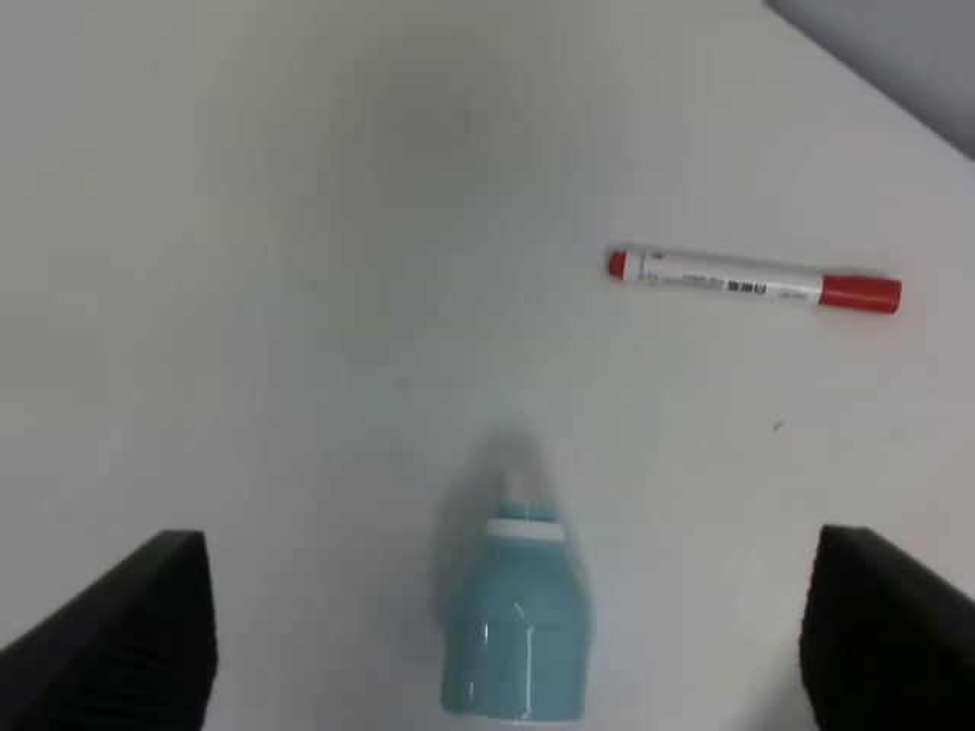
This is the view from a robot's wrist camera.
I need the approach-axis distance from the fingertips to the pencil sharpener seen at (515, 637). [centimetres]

20 centimetres.

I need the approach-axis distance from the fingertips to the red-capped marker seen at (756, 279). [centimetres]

35 centimetres.

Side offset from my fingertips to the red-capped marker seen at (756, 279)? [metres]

Right by 0.13 metres.

